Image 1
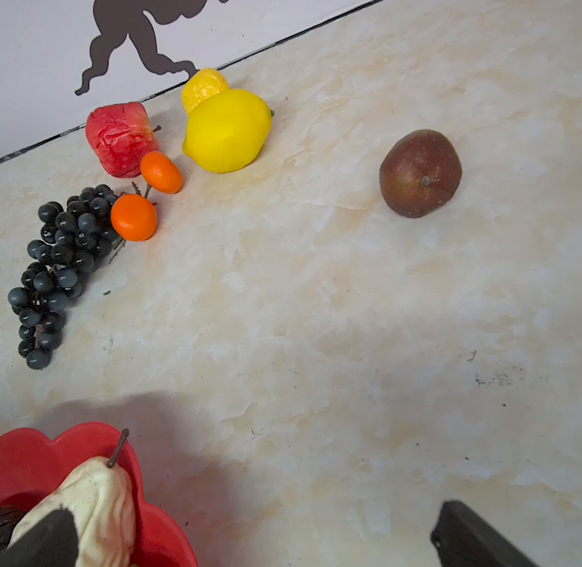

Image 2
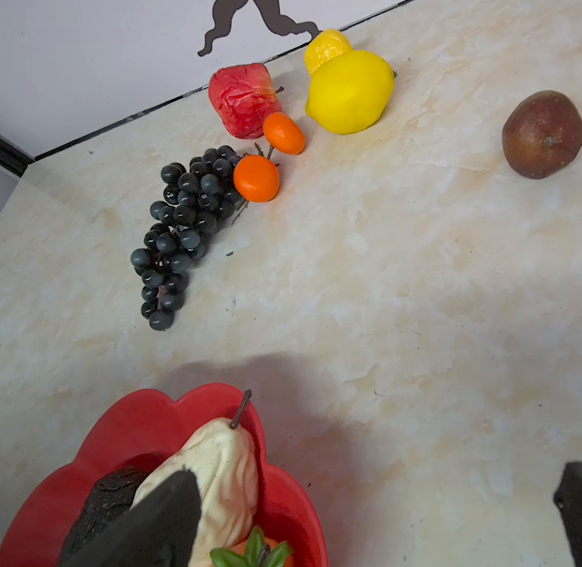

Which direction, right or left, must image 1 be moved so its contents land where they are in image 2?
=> right
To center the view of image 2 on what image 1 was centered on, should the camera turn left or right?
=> right
